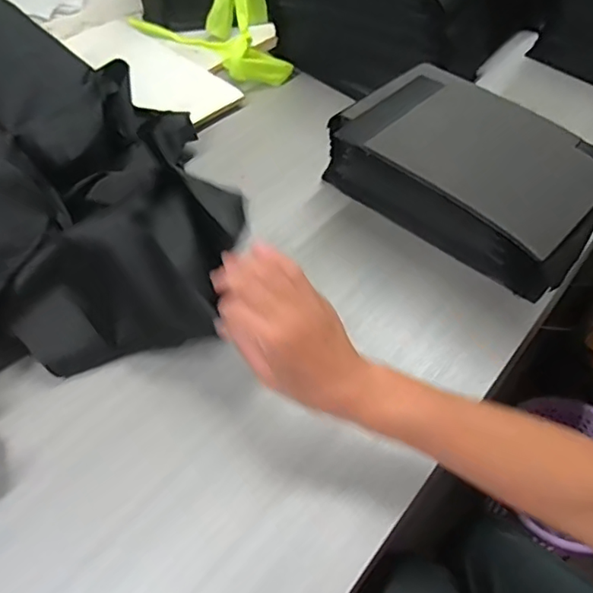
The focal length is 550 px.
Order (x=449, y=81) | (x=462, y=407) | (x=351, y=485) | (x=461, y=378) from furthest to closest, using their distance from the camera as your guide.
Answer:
(x=449, y=81), (x=461, y=378), (x=351, y=485), (x=462, y=407)

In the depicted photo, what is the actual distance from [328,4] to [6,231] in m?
0.48

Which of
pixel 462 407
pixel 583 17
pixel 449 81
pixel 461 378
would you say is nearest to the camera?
pixel 462 407

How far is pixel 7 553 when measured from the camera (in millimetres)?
451

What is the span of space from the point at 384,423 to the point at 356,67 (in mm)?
545

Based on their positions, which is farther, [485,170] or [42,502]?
[485,170]

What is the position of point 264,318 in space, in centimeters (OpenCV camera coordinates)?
(-2.3, 1.6, 41.1)

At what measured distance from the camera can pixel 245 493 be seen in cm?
48.3

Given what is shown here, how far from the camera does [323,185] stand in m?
0.70

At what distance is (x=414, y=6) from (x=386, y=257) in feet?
1.05

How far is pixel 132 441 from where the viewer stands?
20.13 inches

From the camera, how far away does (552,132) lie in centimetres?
57.4

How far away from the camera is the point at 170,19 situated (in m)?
0.92

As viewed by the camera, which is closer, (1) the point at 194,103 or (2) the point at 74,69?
(2) the point at 74,69

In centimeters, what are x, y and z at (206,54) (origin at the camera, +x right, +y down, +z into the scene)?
(-14.0, -38.3, 89.6)

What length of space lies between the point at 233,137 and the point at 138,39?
25.6 centimetres

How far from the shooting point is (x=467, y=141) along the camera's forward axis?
22.07 inches

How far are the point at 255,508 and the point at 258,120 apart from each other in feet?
1.69

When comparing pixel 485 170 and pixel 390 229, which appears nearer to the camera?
pixel 485 170

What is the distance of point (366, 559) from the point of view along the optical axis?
1.447ft

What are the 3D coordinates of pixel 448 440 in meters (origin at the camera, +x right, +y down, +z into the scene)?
(0.115, 0.109, 0.407)

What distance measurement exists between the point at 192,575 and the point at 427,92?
0.55 m

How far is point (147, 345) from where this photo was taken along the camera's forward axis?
1.826ft
